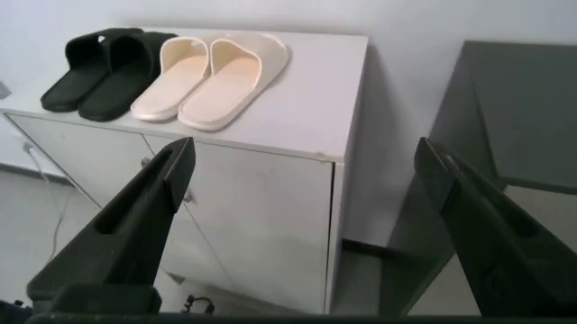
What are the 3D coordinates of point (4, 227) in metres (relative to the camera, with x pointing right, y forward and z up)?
(-1.200, 1.234, -0.294)

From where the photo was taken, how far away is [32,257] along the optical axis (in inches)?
46.03

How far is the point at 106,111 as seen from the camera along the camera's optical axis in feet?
1.533

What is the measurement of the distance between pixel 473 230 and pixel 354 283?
3.520 ft

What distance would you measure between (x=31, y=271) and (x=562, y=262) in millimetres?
1580

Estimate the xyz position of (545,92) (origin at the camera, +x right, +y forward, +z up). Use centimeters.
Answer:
(37.2, 41.1, 9.6)

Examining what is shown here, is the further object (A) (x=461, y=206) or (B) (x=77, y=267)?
(A) (x=461, y=206)

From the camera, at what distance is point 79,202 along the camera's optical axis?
125.2 centimetres

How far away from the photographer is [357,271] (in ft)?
3.502

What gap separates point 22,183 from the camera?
1315 millimetres

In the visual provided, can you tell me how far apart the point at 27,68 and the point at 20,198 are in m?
0.653

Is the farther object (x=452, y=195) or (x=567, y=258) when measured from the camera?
(x=452, y=195)

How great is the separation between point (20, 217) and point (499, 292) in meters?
1.693

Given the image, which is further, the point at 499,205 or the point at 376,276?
the point at 376,276

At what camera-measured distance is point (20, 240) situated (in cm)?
120.4

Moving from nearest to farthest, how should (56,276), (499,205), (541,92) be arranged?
1. (56,276)
2. (499,205)
3. (541,92)

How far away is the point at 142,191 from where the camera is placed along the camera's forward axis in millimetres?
93

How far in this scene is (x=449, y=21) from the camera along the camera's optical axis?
527 mm

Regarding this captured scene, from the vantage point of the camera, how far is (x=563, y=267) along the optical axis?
0.217 feet

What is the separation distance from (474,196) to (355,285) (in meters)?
1.075

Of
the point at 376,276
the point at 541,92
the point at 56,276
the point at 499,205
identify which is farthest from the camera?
the point at 376,276

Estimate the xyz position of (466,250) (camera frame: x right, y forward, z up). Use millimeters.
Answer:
(57, 91, -29)

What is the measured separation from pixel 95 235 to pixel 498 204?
114 millimetres
